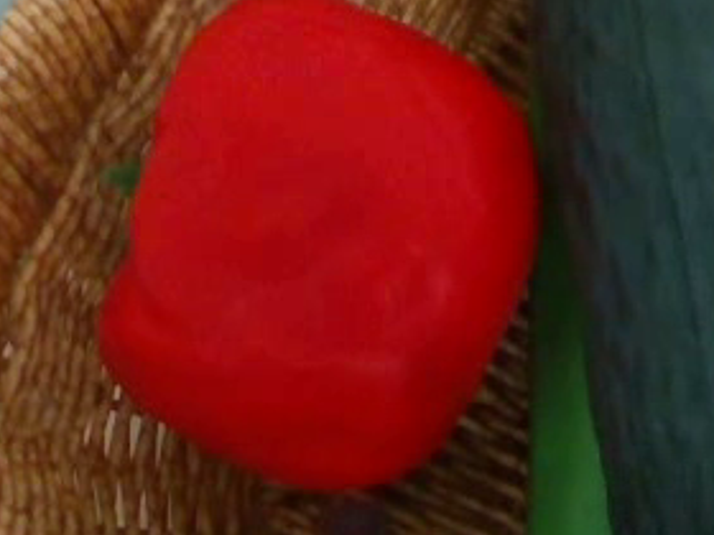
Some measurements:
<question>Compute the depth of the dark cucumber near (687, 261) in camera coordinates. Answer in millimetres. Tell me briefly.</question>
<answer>The dark cucumber near (687, 261) lies at roughly 214 mm from the camera.</answer>
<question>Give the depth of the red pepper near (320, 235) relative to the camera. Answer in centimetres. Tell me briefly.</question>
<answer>The red pepper near (320, 235) sits 23.0 cm from the camera.</answer>
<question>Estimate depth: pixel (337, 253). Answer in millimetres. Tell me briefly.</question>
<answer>Pixel (337, 253) has a depth from the camera of 230 mm.</answer>
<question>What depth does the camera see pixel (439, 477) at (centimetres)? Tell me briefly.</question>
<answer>The distance from the camera to pixel (439, 477) is 28.3 cm.</answer>
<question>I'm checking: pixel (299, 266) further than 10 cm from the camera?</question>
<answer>Yes.</answer>
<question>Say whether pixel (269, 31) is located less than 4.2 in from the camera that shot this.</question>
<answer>No.</answer>
